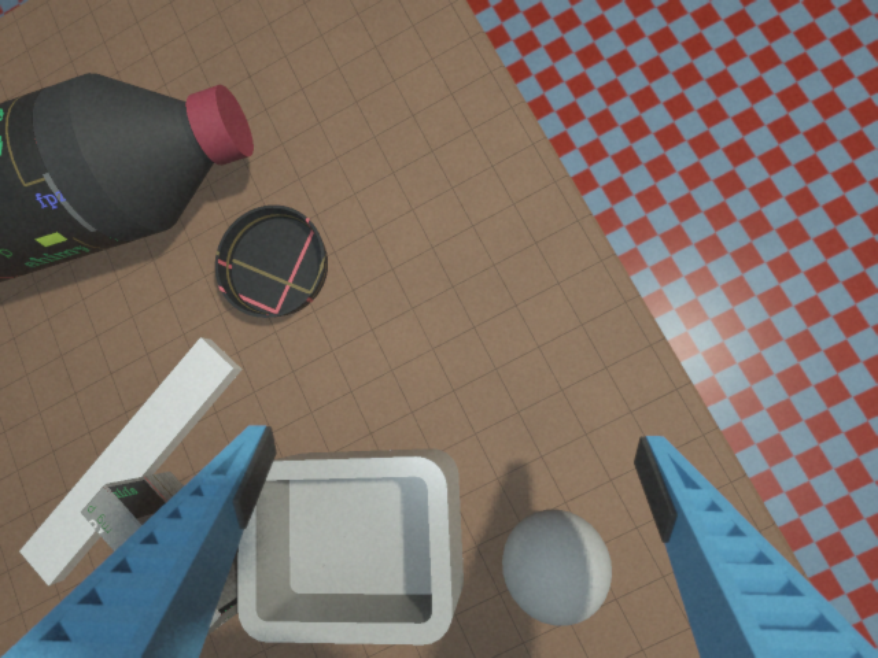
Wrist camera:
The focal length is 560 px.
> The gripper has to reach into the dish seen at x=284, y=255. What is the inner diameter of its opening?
about 0.05 meters
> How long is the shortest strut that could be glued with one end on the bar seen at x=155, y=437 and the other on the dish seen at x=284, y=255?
about 0.02 meters
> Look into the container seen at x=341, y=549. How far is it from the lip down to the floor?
about 0.03 meters
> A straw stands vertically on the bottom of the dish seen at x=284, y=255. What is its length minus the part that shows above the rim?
about 0.01 meters
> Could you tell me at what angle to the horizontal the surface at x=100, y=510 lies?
about 0°
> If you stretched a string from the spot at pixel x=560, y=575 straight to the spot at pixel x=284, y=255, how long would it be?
about 0.18 meters
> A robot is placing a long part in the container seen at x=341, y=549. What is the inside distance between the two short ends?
about 0.07 meters
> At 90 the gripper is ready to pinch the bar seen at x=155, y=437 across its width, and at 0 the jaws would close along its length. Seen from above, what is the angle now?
about 51°
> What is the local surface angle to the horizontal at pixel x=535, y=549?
about 38°
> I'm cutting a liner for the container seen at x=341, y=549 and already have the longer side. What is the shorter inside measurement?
about 0.05 meters
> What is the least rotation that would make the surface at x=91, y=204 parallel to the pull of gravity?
about 34°
